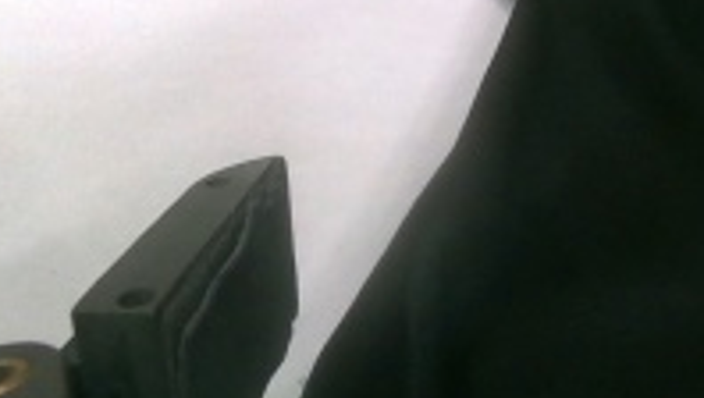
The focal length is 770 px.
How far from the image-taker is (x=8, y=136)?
16.3 centimetres

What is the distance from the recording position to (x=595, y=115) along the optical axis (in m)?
0.138

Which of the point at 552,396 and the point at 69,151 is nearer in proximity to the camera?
the point at 552,396

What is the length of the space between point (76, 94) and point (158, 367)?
0.369 feet

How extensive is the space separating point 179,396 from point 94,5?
132 mm

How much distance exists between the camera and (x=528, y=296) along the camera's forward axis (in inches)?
4.59

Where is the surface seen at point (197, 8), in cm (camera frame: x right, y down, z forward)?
(-3.4, -4.3, 18.0)

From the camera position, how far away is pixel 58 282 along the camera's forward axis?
149mm

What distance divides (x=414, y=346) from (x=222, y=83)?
8.4 cm

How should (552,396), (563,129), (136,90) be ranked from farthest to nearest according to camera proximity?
(136,90), (563,129), (552,396)

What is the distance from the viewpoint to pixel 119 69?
172mm

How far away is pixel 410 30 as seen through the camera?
7.02 inches

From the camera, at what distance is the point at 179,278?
7.5cm

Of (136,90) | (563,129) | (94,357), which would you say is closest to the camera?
(94,357)

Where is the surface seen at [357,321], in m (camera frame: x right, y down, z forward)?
(0.001, 0.018, 0.118)

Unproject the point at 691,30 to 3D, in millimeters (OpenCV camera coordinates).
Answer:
(71, -35, 151)

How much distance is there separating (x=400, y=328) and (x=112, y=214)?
0.069 meters

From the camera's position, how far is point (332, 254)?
0.151 metres

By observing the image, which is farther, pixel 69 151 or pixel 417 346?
pixel 69 151

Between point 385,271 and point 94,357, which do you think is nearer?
point 94,357

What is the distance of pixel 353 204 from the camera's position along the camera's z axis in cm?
15.6

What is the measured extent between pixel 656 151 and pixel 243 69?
8.9 centimetres
